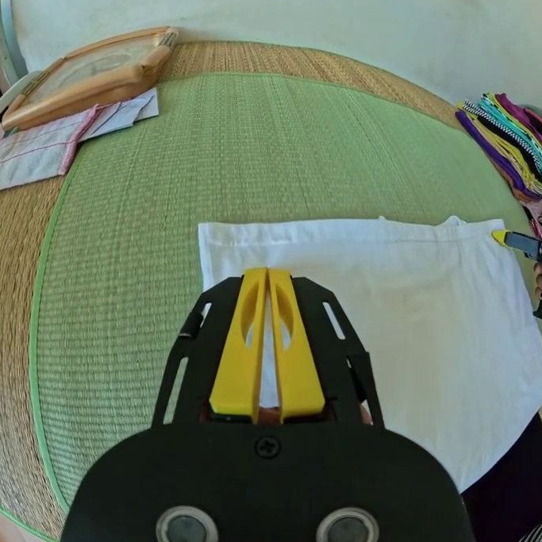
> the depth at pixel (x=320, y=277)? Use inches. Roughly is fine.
10
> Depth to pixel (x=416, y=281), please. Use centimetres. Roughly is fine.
29
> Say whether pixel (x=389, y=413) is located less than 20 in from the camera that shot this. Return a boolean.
true
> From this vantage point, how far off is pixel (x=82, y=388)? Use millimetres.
192
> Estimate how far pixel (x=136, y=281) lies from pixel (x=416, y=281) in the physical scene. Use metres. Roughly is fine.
0.38
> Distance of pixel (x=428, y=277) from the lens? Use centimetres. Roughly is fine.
29
